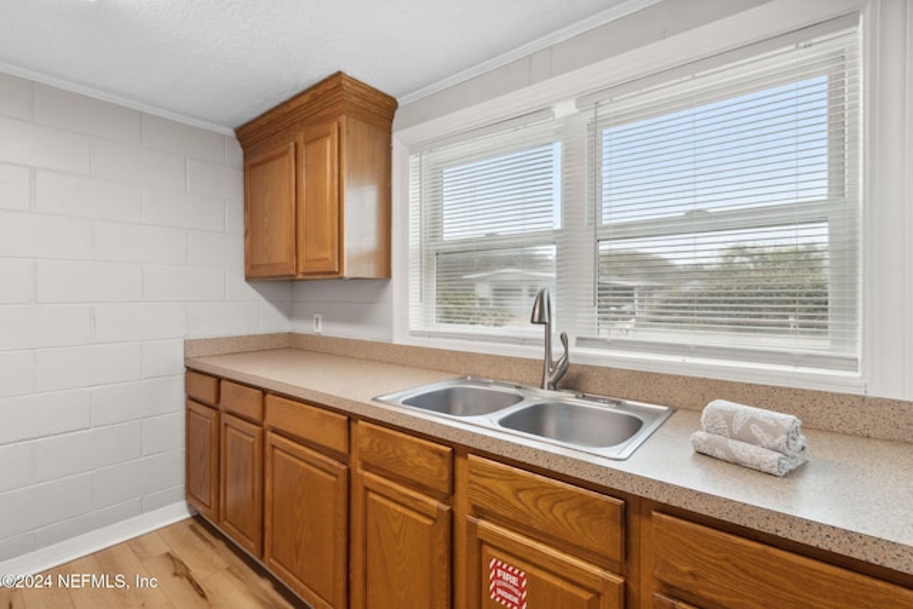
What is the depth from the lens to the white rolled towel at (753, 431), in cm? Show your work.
Opposite edges: (702, 411), (805, 439)
Real size across the view ≈ 23.8 cm
Size in pixels = √((805 - 702)² + (439 - 411)²) = 107 px
Focal length ≈ 430 px
Distance = focal length · real size / size in pixels = 430 · 23.8 / 107 = 95.6 cm
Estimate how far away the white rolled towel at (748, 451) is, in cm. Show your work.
Opposite edges: (690, 441), (803, 465)
Real size across the view ≈ 25.4 cm
Size in pixels = √((803 - 690)² + (465 - 441)²) = 116 px
Distance = focal length · real size / size in pixels = 430 · 25.4 / 116 = 94.2 cm
